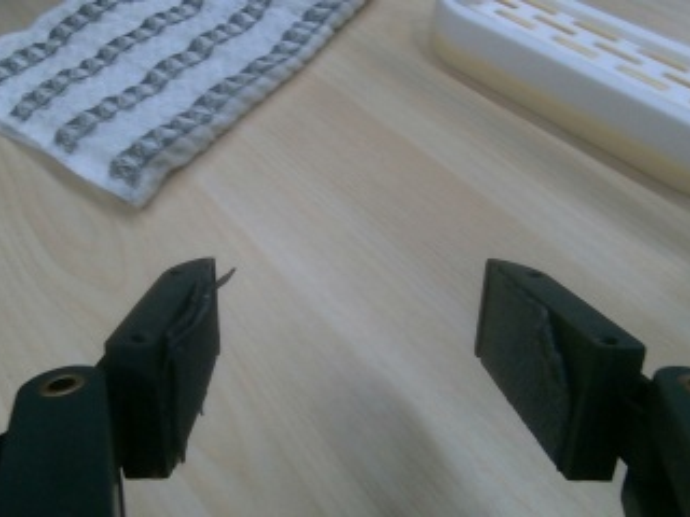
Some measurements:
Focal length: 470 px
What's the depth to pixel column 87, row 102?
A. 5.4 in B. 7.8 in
B
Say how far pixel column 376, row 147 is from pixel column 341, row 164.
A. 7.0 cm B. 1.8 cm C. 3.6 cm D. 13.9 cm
B
